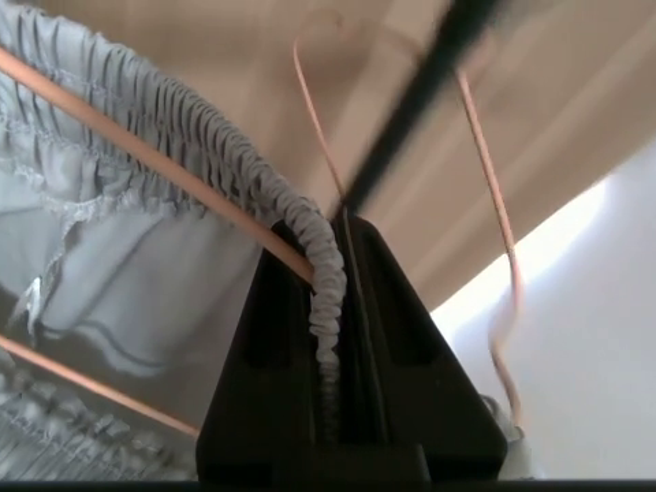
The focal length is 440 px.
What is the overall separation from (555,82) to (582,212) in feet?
1.086

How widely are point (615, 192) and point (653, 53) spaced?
0.897 ft

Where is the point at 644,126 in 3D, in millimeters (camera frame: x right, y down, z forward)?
(519, -197, 771)

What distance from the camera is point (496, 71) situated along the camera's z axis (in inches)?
26.40

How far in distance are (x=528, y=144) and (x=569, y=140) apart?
2.68 inches

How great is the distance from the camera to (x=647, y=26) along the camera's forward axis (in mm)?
621

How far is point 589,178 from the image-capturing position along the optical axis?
0.877 metres

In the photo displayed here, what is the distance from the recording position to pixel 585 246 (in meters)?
0.917

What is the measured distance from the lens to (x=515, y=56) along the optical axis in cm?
64.5

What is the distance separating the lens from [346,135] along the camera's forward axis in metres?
0.650

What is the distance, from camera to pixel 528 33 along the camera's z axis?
62.0 cm

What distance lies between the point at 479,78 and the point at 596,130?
249 mm

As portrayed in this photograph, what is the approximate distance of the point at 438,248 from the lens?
3.377 ft

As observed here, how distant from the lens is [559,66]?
66.3 centimetres

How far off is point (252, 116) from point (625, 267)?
29.21 inches

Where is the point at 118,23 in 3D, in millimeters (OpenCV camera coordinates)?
(-202, -214, 407)

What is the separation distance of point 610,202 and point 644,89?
23.2 centimetres

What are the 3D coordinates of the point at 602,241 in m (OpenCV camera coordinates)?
(0.522, -0.009, 0.890)
